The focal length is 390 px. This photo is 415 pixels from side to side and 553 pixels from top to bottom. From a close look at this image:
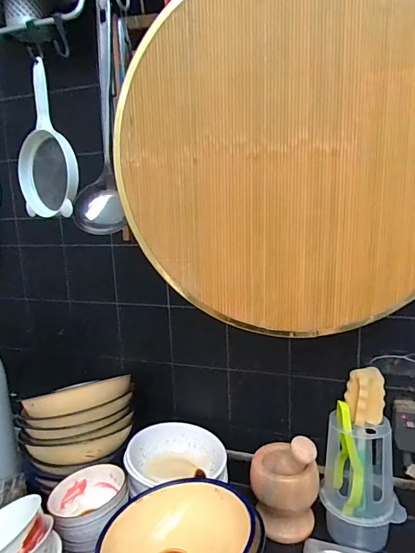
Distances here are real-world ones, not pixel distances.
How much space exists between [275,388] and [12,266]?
59.3cm

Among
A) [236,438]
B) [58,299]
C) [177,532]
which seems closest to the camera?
[177,532]

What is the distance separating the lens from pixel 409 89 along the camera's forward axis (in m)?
0.460

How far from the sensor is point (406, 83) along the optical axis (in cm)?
45.9

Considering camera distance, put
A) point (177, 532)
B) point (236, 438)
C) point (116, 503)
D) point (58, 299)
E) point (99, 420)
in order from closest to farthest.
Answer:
point (177, 532) → point (116, 503) → point (99, 420) → point (236, 438) → point (58, 299)

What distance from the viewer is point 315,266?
0.505 meters

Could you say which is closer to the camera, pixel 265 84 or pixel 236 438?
pixel 265 84

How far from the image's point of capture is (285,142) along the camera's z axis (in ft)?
1.574

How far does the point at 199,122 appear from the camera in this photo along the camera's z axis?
0.484 metres

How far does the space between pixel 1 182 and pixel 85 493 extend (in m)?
0.608

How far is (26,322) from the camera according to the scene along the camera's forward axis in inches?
31.65

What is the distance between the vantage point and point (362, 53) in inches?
17.98

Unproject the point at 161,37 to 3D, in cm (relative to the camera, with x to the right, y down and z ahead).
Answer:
(-5.6, -28.7, 47.3)

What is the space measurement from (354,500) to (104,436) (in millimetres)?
392

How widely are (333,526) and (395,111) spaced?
1.985 ft

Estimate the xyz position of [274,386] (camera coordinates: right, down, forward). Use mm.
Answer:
(119, 196, 699)

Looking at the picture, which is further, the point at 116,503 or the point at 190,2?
the point at 116,503

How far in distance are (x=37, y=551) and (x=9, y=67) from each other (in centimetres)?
76.9

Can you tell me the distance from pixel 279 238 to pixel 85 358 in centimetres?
50.2

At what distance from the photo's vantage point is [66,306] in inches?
32.41

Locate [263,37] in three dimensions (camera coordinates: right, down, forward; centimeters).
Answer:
(6.5, -27.9, 46.0)

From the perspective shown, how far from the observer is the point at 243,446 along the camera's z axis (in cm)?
71.4

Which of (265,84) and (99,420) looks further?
(99,420)
